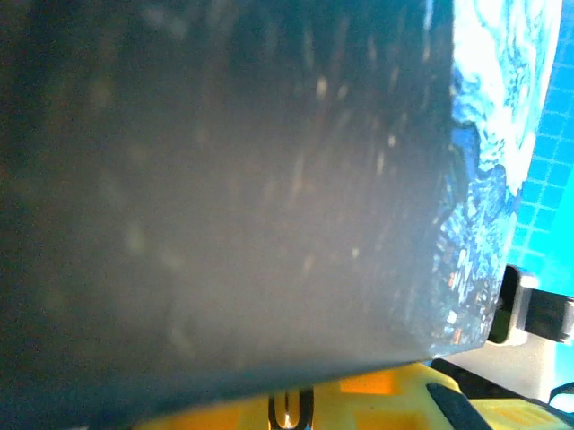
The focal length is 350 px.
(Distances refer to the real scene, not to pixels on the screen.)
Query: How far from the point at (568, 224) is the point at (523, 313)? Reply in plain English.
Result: Approximately 50.0 centimeters.
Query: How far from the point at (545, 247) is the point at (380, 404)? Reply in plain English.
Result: Approximately 64.3 centimeters.
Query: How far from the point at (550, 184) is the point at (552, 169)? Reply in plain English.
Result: Approximately 2.5 centimeters.
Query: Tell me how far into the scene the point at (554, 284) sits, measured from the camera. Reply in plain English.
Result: 55.5 centimeters from the camera.
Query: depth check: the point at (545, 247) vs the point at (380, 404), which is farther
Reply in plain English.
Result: That's the point at (545, 247).
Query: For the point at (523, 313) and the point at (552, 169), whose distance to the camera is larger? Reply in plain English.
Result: Farther: the point at (552, 169)
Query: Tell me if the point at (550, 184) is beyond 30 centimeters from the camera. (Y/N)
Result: Y.
